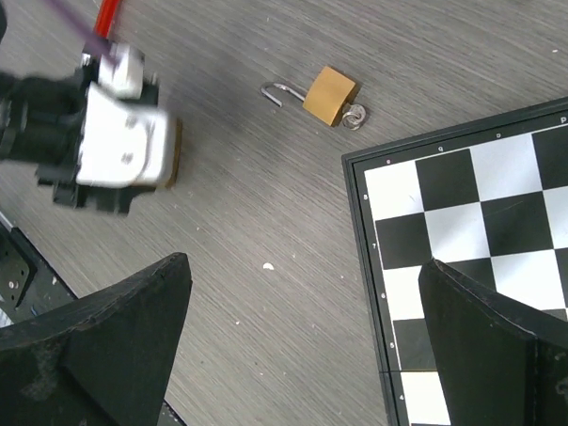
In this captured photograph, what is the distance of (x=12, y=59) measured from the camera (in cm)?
53.2

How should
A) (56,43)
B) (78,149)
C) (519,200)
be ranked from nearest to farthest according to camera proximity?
(519,200) → (78,149) → (56,43)

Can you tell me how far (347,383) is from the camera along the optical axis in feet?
1.048

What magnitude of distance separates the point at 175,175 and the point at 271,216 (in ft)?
0.369

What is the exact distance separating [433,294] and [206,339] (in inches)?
11.94

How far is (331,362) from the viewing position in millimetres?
326

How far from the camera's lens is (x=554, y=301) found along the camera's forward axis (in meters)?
0.229

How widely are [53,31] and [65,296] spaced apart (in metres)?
0.309

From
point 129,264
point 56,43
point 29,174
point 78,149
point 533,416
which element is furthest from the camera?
point 29,174

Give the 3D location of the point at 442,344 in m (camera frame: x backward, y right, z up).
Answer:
(-0.120, 0.048, -0.040)

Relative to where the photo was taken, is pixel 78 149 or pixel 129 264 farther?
pixel 129 264

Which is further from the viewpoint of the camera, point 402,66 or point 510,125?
point 402,66

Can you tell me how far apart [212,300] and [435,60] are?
10.93 inches

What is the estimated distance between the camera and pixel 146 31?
0.417 metres

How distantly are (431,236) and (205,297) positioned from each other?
0.728 ft

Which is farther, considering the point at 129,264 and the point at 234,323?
the point at 129,264

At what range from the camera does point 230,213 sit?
1.219 feet

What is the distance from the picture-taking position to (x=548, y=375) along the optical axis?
66 millimetres

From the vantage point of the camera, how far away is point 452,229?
0.257 meters

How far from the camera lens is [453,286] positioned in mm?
111

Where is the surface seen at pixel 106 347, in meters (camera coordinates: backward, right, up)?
(-0.092, -0.039, -0.030)

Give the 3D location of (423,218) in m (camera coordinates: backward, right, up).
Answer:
(-0.267, 0.094, -0.004)

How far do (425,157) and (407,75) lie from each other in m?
0.067
